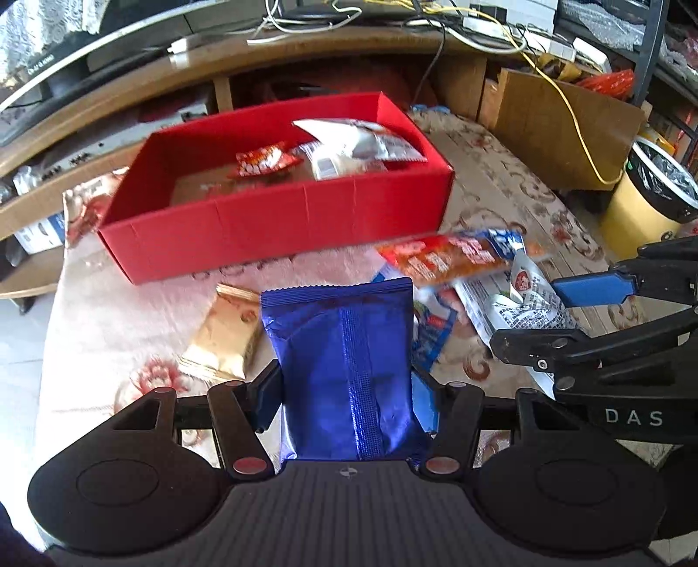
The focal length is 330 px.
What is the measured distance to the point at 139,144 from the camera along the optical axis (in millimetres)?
323

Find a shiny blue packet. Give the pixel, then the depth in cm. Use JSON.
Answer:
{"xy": [344, 340], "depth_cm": 13.9}

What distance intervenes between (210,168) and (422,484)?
0.398m

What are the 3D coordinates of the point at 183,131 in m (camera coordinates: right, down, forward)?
(-0.192, -0.188, 0.309)

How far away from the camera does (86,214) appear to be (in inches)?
12.43

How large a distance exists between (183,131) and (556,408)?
1.341 ft

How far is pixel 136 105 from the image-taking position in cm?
36.3

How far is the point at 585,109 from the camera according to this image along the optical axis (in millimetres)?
404

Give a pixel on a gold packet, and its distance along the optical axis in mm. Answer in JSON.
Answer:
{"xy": [222, 336], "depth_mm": 211}

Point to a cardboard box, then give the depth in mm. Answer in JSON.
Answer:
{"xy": [291, 218], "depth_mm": 234}

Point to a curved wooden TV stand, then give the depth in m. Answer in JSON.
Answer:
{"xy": [305, 47], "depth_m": 0.308}

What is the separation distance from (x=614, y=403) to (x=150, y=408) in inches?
5.36

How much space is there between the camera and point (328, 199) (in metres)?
0.228

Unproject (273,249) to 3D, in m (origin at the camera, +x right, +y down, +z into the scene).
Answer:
(-0.060, -0.035, 0.256)

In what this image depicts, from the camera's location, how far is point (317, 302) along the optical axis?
0.144m

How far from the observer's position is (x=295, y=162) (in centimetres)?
30.0

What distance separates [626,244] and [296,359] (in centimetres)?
86.7

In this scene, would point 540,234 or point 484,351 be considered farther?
point 540,234

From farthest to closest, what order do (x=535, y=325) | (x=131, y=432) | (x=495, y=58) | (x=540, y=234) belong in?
(x=495, y=58)
(x=540, y=234)
(x=535, y=325)
(x=131, y=432)

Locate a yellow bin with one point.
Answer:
(645, 209)

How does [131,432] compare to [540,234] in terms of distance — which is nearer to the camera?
[131,432]

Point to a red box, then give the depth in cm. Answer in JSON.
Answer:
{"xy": [279, 235], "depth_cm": 24.6}

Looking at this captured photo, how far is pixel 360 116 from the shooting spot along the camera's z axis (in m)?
0.352
